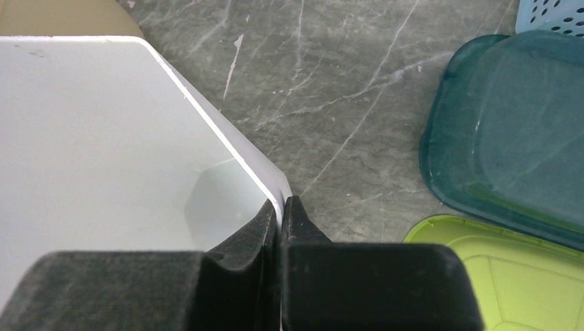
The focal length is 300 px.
nearer the camera? point [7, 132] or point [65, 203]
point [7, 132]
nearer the camera? point [164, 46] or point [330, 272]
point [330, 272]
Measure point [547, 156] to point [7, 132], straight line. [mm] Just the number.
558
Depth to point [357, 80], please. [mm] Just the number.
424
What's the distance to point [470, 74] from the camera position in mm? Just the number.
402
depth from camera for point [547, 156]
[mm] Just the number.
405
